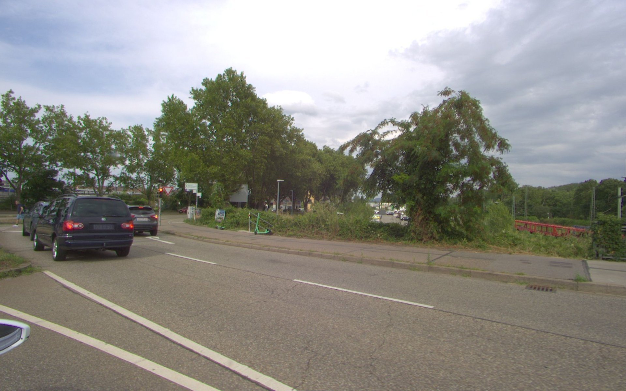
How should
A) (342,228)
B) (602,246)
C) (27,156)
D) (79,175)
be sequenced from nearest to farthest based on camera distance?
(602,246) → (342,228) → (27,156) → (79,175)

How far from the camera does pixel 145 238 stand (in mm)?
15319

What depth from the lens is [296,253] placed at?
11.2 m

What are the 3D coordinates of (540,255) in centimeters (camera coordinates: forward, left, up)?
(977, -693, -158)

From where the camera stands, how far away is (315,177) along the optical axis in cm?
7207

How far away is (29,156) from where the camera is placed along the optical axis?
40683 mm

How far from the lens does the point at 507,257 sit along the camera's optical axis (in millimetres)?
9398

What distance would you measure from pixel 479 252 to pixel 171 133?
41.9 meters

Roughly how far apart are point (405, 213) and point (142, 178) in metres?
62.0

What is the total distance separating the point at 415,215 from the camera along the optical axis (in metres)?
12.9

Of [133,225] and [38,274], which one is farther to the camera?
[133,225]

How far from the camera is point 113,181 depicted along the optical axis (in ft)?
185

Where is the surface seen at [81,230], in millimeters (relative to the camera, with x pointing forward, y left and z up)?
(8239, 5980, -708)

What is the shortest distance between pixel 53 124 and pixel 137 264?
47897mm

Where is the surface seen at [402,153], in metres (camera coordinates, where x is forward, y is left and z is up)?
(13.64, -3.81, 1.98)

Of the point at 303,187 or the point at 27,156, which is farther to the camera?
the point at 303,187

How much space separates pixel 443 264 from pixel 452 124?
14.1 feet

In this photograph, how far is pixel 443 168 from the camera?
11.0 metres

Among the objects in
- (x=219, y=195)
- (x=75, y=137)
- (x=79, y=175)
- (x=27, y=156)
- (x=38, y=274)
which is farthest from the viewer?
(x=79, y=175)

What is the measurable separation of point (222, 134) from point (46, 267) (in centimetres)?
3760

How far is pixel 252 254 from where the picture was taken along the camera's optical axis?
10766 millimetres

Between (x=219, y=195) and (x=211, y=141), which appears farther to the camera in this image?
(x=211, y=141)

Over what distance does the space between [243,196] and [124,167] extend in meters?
23.5
